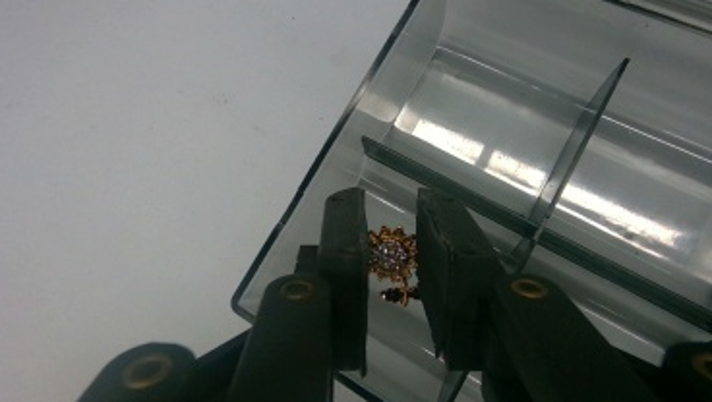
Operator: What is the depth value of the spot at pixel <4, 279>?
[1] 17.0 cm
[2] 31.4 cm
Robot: 1
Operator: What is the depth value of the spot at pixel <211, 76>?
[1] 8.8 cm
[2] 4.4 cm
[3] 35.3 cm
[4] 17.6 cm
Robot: 4
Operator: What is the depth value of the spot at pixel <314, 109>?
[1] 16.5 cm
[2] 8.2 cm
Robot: 1
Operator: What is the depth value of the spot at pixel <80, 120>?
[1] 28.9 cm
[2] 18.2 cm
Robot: 2
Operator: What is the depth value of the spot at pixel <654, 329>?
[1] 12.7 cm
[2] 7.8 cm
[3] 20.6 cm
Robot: 1
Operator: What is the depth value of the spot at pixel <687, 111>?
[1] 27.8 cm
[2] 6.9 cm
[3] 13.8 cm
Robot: 3
